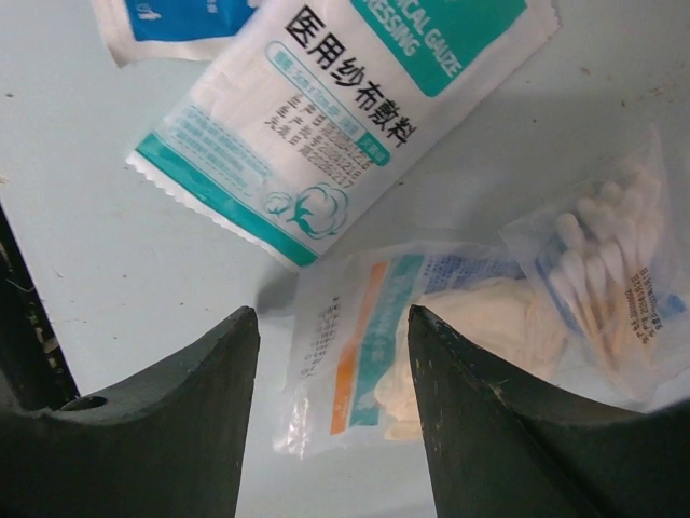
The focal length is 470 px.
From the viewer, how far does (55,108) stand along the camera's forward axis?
4.12 inches

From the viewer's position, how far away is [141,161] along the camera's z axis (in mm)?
115

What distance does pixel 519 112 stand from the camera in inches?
5.32

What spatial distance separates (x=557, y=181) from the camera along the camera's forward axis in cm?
15.3

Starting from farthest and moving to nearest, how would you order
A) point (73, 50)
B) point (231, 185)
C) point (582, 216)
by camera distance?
1. point (582, 216)
2. point (231, 185)
3. point (73, 50)

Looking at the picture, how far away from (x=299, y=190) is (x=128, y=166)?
0.044 meters

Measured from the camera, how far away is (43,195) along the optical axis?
115 mm

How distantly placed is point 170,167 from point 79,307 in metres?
0.055

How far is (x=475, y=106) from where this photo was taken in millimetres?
130

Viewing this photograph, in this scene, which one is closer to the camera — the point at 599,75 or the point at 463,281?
the point at 599,75

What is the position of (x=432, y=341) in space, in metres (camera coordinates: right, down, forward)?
(0.021, 0.020, 0.113)

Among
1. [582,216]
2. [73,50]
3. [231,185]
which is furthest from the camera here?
[582,216]

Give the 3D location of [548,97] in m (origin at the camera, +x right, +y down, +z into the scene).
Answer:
(0.059, -0.047, 0.135)

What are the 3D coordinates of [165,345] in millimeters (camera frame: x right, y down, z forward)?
(-60, 29, 153)

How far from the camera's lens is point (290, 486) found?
220 mm

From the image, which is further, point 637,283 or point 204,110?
point 637,283

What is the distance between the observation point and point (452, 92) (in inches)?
4.87

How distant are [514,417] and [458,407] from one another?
0.085ft

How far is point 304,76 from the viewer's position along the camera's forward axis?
11.0cm

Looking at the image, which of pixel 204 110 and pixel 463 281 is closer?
pixel 204 110

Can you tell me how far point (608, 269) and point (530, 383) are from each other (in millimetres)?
102

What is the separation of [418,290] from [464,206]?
0.114 feet

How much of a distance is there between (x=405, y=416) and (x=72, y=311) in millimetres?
136
